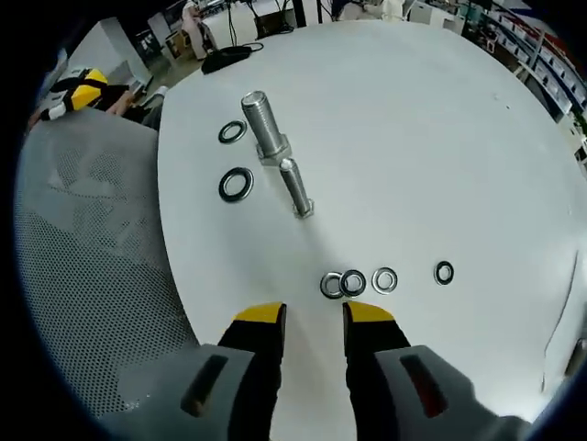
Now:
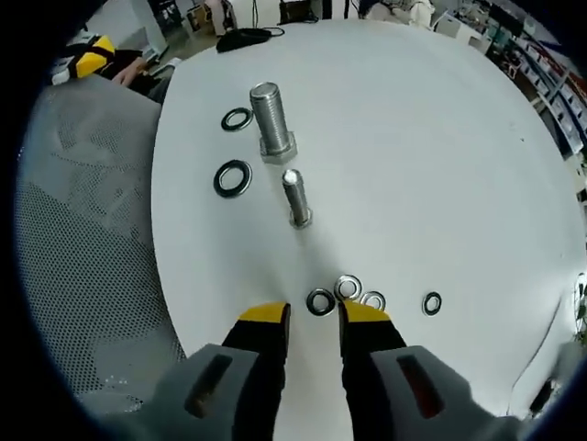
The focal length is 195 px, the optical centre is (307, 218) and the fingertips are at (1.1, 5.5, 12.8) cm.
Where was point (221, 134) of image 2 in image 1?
[219, 147]
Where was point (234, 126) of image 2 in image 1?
[230, 138]
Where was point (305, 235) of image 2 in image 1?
[309, 224]
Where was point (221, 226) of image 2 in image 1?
[230, 229]
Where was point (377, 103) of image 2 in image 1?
[360, 97]
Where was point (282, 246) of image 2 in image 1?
[289, 239]
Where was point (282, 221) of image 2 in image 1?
[286, 216]
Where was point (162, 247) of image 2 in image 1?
[177, 262]
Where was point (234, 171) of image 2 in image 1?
[236, 178]
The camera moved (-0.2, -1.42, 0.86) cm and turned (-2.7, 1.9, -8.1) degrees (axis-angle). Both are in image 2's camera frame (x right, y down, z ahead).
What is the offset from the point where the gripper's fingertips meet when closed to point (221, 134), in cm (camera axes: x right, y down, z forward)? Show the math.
Match in image 1: (219, 147)
Lens distortion: noticeable, but triangulation still works here
Without the rotation = (219, 147) rotated by (2.7, -1.9, 8.1) degrees = (221, 123)
Shift in y = 123 - 134 = -11 px
Pixels from centre = 123 - 218 = -95 px
Depth = (focal length · move down - pixels from centre · move ahead) / shift = (195 · (-1.42) - (-95) · 0.86) / (-11) = (-276.9 - (-81.7)) / (-11) = -195.2 / (-11) = 17.7 cm
Right of the camera ≈ -9.1 cm
Down from the camera ≈ -8.9 cm
From the fingertips = (right, down, depth) - fingertips = (-9.1, -8.9, 17.7) - (1.1, 5.5, 12.8) = (-10.2, -14.4, 4.9) cm
If I closed now, would that point be between the fingertips? no
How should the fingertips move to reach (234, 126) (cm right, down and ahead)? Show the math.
Match in image 1: (230, 138)
Lens distortion: noticeable, but triangulation still works here
Without the rotation = (230, 138) rotated by (2.7, -1.9, 8.1) degrees = (234, 115)
Shift in y = 115 - 126 = -11 px
Pixels from centre = 115 - 218 = -103 px
Depth = (focal length · move down - pixels from centre · move ahead) / shift = (195 · (-1.42) - (-103) · 0.86) / (-11) = (-276.9 - (-88.58)) / (-11) = -188.32 / (-11) = 17.1 cm
Right of the camera ≈ -7.4 cm
Down from the camera ≈ -9.4 cm
From the fingertips = (right, down, depth) - fingertips = (-7.4, -9.4, 17.1) - (1.1, 5.5, 12.8) = (-8.5, -14.9, 4.3) cm
If I closed now, would that point be between the fingertips? no
